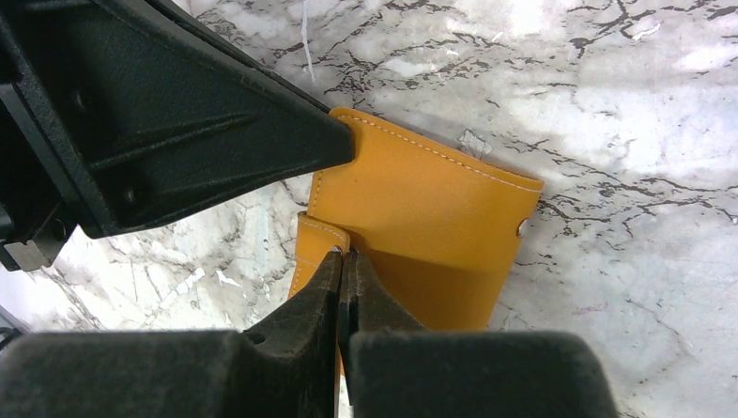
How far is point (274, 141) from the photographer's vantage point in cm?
13.4

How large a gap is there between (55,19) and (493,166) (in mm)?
125

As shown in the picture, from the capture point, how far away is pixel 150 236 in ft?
0.84

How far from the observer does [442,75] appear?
0.14 meters

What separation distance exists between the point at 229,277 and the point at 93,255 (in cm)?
15.5

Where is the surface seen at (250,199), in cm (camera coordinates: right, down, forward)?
(-5.9, -0.5, 20.3)

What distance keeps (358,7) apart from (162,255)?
19.5 centimetres

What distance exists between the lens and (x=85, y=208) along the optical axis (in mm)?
114

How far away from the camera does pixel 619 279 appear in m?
0.13

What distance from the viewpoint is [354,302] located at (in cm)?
9.5

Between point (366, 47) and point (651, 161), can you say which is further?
point (366, 47)

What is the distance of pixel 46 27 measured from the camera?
0.320ft

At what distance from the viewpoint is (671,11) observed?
0.11 meters

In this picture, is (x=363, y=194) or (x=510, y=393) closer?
(x=510, y=393)

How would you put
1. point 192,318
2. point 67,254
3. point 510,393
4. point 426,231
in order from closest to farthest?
point 510,393, point 426,231, point 192,318, point 67,254

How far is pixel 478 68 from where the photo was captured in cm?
13.4

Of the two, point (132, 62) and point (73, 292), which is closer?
point (132, 62)

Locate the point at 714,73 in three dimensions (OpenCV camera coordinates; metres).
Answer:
(0.089, -0.035, 0.104)

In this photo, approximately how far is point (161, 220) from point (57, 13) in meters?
0.06

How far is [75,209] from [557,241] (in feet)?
0.48

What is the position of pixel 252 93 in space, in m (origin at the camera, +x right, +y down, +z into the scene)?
(-0.036, -0.035, 0.124)

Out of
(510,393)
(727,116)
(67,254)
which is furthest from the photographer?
(67,254)

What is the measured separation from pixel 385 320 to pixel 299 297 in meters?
0.03
